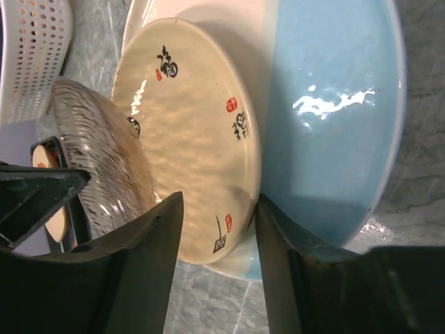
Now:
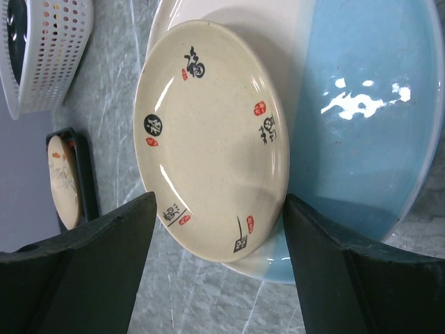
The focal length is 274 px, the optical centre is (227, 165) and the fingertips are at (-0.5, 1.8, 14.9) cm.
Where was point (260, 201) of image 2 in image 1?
[237, 200]
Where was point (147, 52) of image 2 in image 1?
[122, 54]
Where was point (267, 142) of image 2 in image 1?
[240, 138]
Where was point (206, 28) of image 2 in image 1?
[175, 26]
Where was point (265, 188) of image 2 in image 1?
[240, 186]
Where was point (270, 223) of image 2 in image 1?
[245, 222]
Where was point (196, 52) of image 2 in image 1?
[168, 51]
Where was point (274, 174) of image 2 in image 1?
[247, 171]
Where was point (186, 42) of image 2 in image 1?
[157, 41]
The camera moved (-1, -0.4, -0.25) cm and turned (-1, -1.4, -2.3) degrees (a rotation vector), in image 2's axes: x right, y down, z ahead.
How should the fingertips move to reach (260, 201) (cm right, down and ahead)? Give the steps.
Match in image 1: (237, 200)
Lens distortion: small
Corrected for the turn = (237, 200) rotated by (1, 1.4, 2.3) degrees = (242, 196)
Disparity in x = 242 - 260 = -18 px
Pixels from centre = 242 - 227 = 15 px
Depth = (focal length × move right - pixels from centre × move ahead) / disparity = (274 × (-1) - 15 × (-0.25)) / (-18) = (-274 - (-3.75)) / (-18) = -270.25 / (-18) = 15.0 cm
Right of the camera = (x - centre x) × depth / focal length = (260 - 227) × 15.0 / 274 = 1.8 cm
Down from the camera = (y - centre y) × depth / focal length = (201 - 165) × 15.0 / 274 = 2.0 cm
From the fingertips = (right, down, depth) - fingertips = (1.8, 2.0, 15.0) - (-0.5, 1.8, 14.9) = (2.3, 0.2, 0.1) cm
Is that point where the fingertips would close? maybe
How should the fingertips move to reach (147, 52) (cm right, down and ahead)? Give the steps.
Match in image 1: (122, 54)
Lens distortion: small
Corrected for the turn = (122, 54) rotated by (1, 1.4, 2.3) degrees = (133, 45)
Disparity in x = 133 - 147 = -14 px
Pixels from centre = 133 - 227 = -94 px
Depth = (focal length × move right - pixels from centre × move ahead) / disparity = (274 × (-1) - (-94) × (-0.25)) / (-14) = (-274 - 23.5) / (-14) = -297.5 / (-14) = 21.2 cm
Right of the camera = (x - centre x) × depth / focal length = (147 - 227) × 21.2 / 274 = -6.2 cm
Down from the camera = (y - centre y) × depth / focal length = (52 - 165) × 21.2 / 274 = -8.7 cm
From the fingertips = (right, down, depth) - fingertips = (-6.2, -8.7, 21.2) - (-0.5, 1.8, 14.9) = (-5.7, -10.5, 6.3) cm
Is that point where the fingertips would close? no
